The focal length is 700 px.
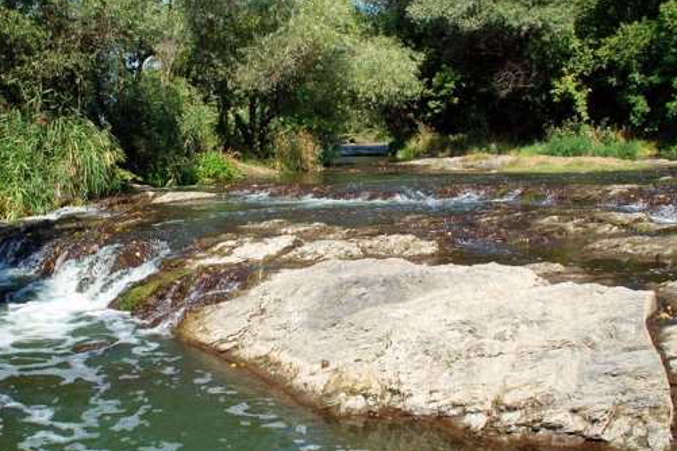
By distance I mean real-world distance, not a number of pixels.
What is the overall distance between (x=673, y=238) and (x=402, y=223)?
511 cm

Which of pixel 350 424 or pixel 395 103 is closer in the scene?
pixel 350 424

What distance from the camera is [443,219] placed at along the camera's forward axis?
14.9 metres

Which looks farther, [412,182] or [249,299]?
[412,182]

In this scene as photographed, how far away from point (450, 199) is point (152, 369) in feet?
41.5

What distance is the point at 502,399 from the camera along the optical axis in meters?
6.20

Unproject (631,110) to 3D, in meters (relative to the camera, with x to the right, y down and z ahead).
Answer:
(13.25, -5.22, 32.33)

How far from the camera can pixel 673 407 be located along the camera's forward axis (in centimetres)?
628

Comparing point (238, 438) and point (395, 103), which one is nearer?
point (238, 438)

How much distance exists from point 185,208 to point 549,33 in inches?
765

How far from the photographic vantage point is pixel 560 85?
3255 cm

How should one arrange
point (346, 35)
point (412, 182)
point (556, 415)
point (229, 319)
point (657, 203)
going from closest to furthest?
1. point (556, 415)
2. point (229, 319)
3. point (657, 203)
4. point (412, 182)
5. point (346, 35)

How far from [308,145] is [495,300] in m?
22.2

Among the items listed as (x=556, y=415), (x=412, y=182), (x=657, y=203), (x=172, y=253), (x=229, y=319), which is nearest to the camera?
(x=556, y=415)

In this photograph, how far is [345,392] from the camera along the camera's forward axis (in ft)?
22.4

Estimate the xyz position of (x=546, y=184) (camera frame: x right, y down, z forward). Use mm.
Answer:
(5890, -1164, 20127)

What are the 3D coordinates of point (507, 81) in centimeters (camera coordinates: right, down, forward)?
(784, -668, 3304)

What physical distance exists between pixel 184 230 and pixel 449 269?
7289 mm

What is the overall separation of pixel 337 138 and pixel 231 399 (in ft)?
82.8

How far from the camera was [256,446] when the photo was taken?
6038mm

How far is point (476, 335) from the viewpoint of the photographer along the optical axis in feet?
22.6

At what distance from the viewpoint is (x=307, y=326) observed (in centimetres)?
792

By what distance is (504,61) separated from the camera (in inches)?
1321
